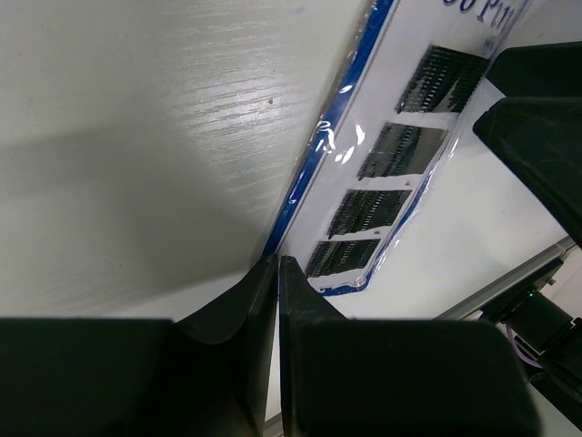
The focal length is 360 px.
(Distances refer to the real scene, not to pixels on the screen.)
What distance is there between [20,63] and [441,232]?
0.721 ft

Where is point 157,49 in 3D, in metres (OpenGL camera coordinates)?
(-0.030, 0.038, -0.079)

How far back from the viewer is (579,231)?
0.104 meters

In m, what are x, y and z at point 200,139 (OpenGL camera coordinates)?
(-0.025, 0.022, -0.098)

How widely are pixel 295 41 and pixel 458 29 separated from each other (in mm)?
66

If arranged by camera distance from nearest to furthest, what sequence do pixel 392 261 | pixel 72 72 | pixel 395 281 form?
pixel 72 72
pixel 392 261
pixel 395 281

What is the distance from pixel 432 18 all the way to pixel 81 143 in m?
0.110

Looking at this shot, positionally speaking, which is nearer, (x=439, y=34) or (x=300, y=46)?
(x=300, y=46)

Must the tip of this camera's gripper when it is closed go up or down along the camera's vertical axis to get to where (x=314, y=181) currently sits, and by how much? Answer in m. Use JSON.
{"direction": "up", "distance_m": 0.031}

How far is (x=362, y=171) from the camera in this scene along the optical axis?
142 millimetres

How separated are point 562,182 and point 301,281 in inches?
3.26

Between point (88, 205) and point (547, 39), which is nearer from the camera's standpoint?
point (88, 205)

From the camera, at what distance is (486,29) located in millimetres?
130

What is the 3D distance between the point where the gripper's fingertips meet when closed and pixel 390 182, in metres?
0.061

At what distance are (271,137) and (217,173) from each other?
20mm

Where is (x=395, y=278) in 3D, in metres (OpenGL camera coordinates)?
(0.068, -0.037, -0.232)

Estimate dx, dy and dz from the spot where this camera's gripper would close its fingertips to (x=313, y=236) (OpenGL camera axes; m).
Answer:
(0.016, 0.010, -0.003)

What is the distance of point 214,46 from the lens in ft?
0.278

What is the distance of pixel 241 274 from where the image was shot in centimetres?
14.4

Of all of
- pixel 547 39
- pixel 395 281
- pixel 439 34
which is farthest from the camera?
pixel 395 281

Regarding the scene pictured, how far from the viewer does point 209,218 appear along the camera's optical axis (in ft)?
0.384

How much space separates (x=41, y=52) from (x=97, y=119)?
0.016m

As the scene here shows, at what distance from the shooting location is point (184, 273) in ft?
0.414

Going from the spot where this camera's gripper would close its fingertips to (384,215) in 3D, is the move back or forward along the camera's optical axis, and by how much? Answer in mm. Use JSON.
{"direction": "forward", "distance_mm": 22}

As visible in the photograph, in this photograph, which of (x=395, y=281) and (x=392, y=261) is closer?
(x=392, y=261)

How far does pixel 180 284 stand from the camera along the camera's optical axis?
0.421 feet

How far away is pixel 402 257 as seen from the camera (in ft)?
0.713
